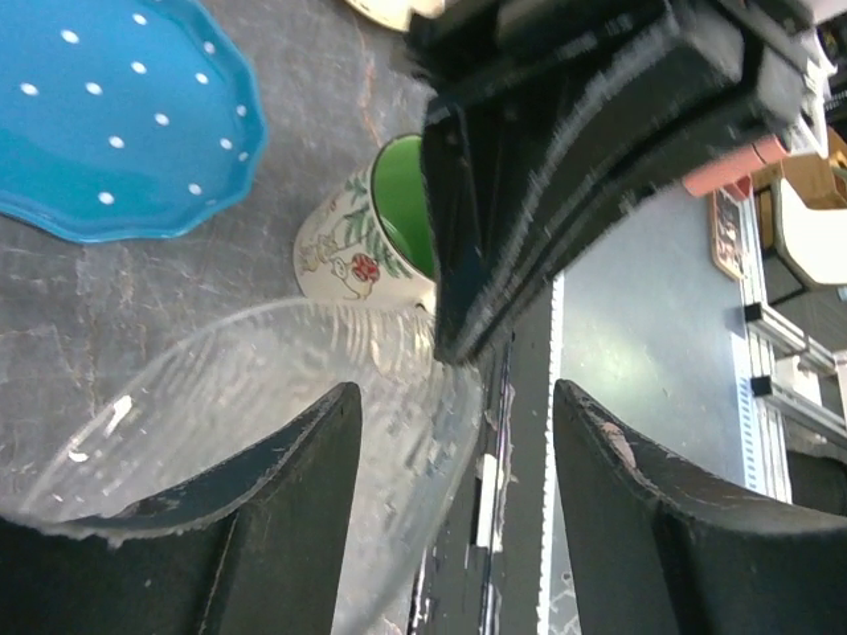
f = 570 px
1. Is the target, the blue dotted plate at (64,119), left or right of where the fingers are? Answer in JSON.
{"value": "left"}
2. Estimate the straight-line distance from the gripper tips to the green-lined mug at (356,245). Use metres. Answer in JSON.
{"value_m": 0.206}
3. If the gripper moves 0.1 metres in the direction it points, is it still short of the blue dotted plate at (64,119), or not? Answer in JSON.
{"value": true}
